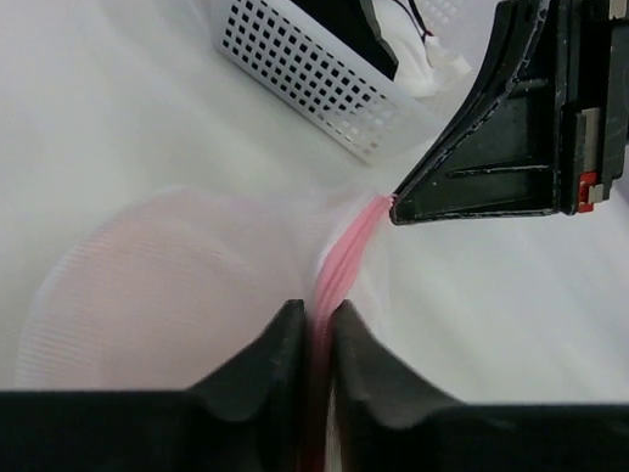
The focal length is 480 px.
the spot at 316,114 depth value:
43cm
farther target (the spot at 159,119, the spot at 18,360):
the spot at 159,119
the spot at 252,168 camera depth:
39cm
